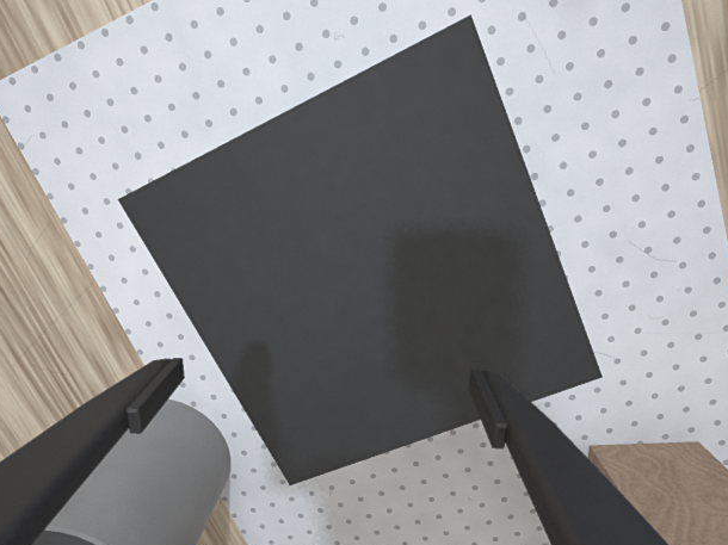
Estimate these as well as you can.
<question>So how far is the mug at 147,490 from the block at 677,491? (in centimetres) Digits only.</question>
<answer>27</answer>
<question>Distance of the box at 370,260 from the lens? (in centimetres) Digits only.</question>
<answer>15</answer>
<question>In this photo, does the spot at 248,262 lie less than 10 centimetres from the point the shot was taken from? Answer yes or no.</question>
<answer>no</answer>
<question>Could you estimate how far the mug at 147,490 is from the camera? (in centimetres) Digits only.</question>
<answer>21</answer>
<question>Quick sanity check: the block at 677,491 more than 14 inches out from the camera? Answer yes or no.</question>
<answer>no</answer>
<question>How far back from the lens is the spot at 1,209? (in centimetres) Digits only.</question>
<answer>24</answer>
